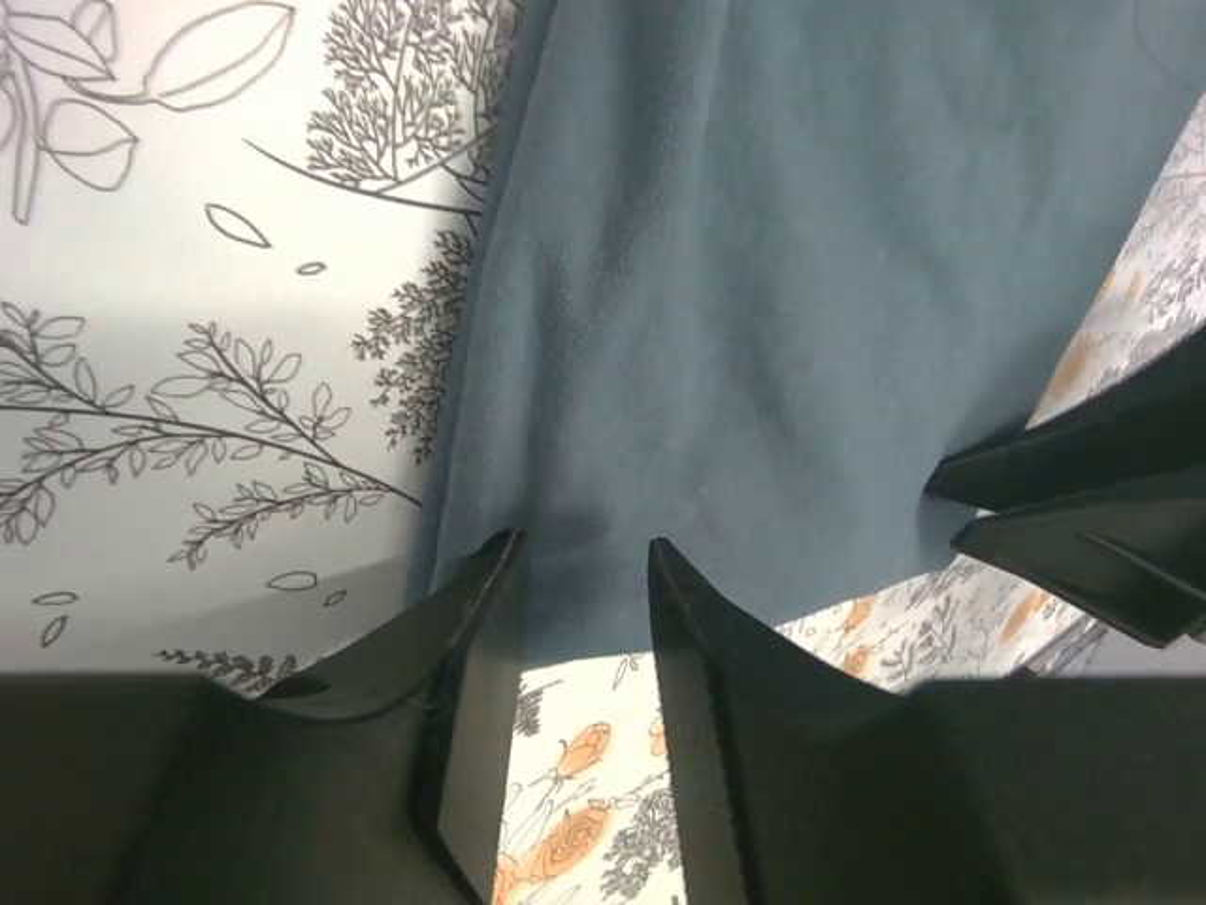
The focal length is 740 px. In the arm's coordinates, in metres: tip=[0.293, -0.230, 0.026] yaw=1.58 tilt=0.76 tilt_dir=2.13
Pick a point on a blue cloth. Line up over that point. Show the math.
Blue cloth: at (801, 240)
Where the gripper would land: (557, 530)
Offset right in the image ≈ 0.064 m
Offset up in the image ≈ 0.051 m
Image right, in the arm's axes = (cos(yaw), sin(yaw)) = (cos(1.58), sin(1.58)) = (-0.009, 1.000)
Image up, in the arm's axes = (-sin(yaw), cos(yaw)) = (-1.000, -0.009)
Move = offset right × image right + offset up × image up = 0.064 × (-0.009, 1.000) + 0.051 × (-1.000, -0.009) = (-0.052, 0.064) m
New position = tip + move = (0.293, -0.230) + (-0.052, 0.064) = (0.241, -0.166) m
Distance to move = √((-0.052)² + 0.064²) = 0.082 m
Already lined up (within 0.02 m)? 0.082 ≥ 0.02, so no
